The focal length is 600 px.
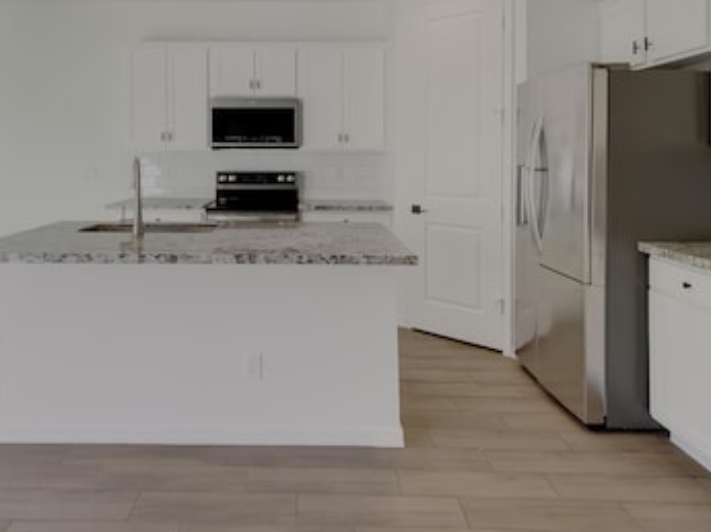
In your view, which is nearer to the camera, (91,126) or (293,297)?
(293,297)

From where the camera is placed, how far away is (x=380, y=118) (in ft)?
16.0

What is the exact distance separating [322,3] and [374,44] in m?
0.70

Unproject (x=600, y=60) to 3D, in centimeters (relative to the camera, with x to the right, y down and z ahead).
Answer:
(149, -128, 372)

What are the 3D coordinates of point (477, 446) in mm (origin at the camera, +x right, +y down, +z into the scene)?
(518, 780, 2825)

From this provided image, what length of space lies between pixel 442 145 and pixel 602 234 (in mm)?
1594

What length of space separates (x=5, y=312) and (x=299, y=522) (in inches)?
62.1

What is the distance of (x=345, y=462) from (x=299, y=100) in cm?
310

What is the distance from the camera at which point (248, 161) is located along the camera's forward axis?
5103 millimetres

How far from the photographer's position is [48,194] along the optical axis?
16.6 ft

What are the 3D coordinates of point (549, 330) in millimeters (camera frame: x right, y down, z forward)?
(997, 320, 3328)

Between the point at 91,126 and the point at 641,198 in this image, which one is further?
the point at 91,126

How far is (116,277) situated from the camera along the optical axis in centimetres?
258

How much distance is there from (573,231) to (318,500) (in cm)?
173

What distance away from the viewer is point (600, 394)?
300 centimetres

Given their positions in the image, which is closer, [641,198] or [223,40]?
[641,198]

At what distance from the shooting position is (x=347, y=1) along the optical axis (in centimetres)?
501

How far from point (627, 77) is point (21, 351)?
3.00m

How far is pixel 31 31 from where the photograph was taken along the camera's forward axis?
484 cm

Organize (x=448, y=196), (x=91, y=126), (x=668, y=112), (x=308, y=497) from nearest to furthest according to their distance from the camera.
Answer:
(x=308, y=497), (x=668, y=112), (x=448, y=196), (x=91, y=126)

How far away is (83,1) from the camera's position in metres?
4.79

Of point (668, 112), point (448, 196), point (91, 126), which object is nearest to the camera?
point (668, 112)

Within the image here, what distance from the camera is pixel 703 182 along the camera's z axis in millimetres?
2879
